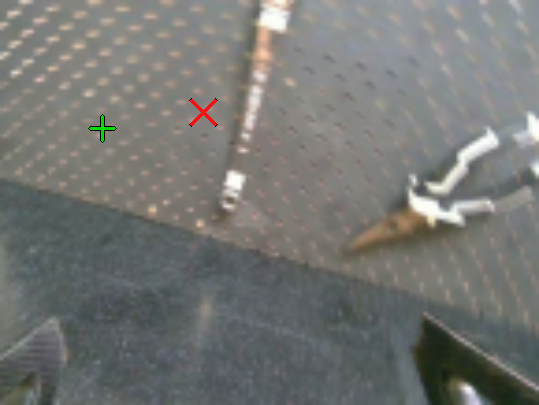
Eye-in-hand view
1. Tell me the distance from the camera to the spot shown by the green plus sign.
0.344 metres
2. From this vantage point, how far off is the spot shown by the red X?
0.330 metres
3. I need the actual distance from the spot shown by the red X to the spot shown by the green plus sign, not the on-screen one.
0.104 metres
